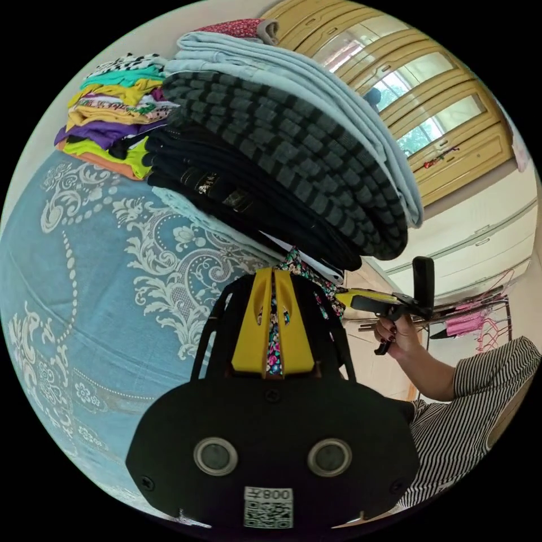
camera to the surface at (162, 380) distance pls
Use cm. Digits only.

14.1

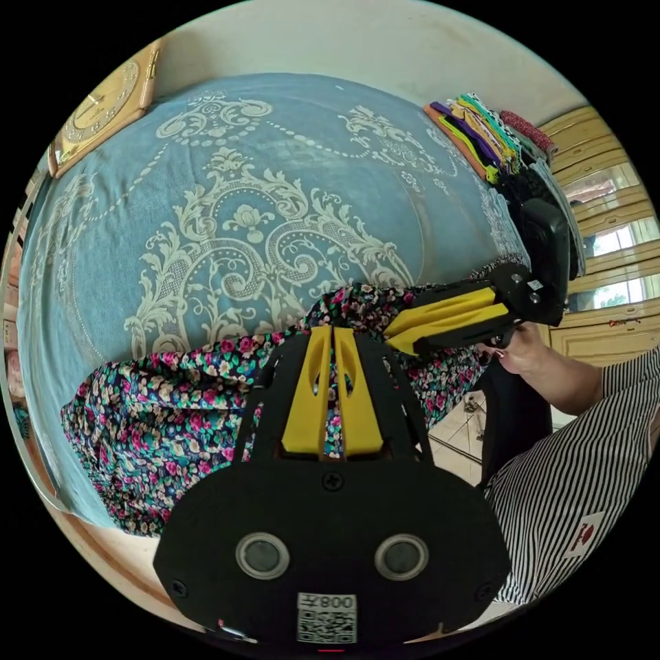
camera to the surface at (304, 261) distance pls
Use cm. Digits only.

22.0

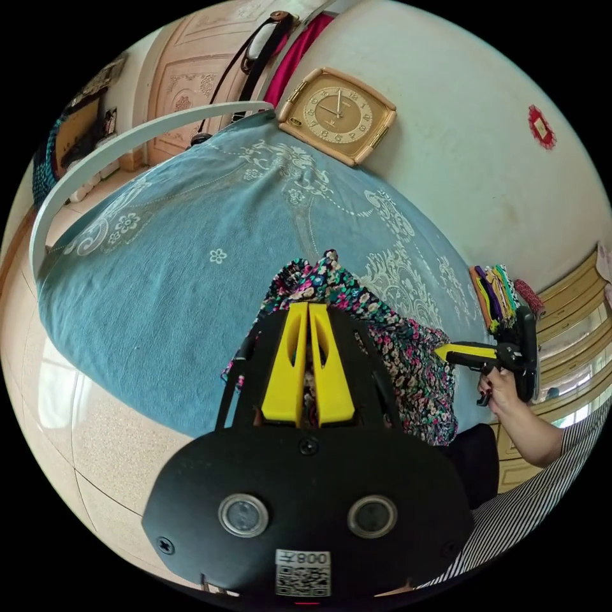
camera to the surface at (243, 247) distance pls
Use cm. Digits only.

24.2

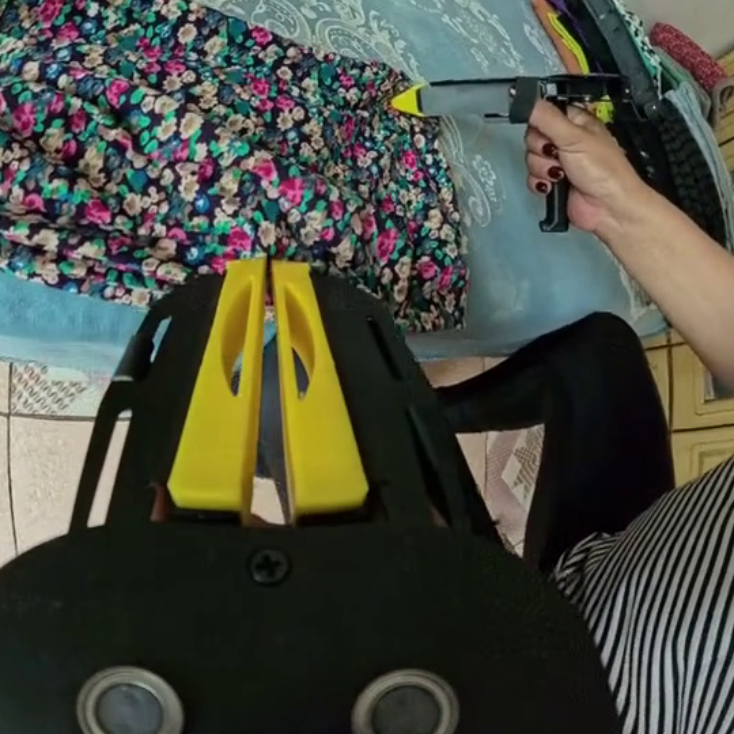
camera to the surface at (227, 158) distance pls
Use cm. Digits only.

18.9

